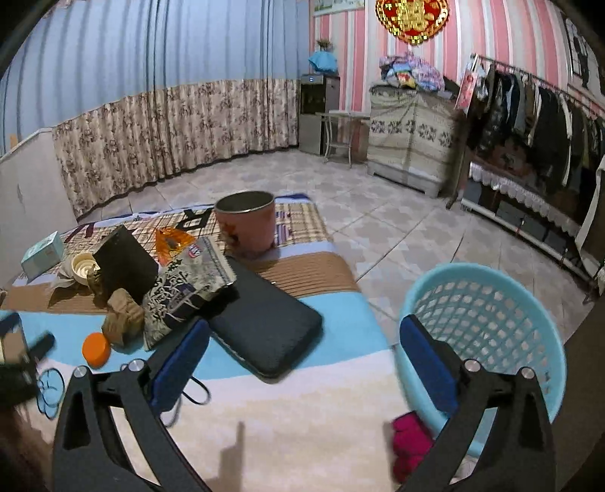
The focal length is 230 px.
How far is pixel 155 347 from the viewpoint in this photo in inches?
7.19

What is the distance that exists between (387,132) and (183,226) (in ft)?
6.375

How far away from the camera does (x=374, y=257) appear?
1.086 m

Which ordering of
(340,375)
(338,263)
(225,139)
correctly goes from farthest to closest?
(225,139) > (338,263) > (340,375)

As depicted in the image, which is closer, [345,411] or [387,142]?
[345,411]

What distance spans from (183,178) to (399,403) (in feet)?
7.964

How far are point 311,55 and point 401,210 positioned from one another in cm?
220.7

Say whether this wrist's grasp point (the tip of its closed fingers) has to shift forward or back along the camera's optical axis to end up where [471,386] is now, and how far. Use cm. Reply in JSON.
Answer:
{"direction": "back", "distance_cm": 8.0}

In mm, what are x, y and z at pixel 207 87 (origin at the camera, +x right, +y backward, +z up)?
(-991, -1825, 1650)

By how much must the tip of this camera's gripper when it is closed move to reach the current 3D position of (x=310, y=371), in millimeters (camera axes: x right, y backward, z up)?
(5, -49, -68)

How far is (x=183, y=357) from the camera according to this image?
0.252 ft

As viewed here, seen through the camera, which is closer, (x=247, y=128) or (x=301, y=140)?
(x=247, y=128)

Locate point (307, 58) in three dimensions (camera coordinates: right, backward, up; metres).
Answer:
(0.058, -2.298, 2.475)

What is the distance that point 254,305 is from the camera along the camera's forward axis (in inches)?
8.46

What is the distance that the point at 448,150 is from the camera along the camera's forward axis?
1484mm

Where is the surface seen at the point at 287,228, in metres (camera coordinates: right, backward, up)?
(-0.025, -0.359, 0.030)

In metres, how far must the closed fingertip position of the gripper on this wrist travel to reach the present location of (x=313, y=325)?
0.079

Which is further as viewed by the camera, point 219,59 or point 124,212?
point 219,59

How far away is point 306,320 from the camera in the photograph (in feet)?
0.669

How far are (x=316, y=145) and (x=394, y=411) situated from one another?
111.20 inches

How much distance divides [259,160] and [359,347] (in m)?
2.522

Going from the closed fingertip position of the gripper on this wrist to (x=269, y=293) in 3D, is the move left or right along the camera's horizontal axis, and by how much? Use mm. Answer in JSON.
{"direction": "left", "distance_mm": 35}

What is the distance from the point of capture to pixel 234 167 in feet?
7.424

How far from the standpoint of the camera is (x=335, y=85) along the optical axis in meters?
2.258

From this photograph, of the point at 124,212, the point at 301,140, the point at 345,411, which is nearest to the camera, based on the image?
the point at 345,411

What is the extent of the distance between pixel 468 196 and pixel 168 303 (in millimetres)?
2094

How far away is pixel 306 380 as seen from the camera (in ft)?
0.562
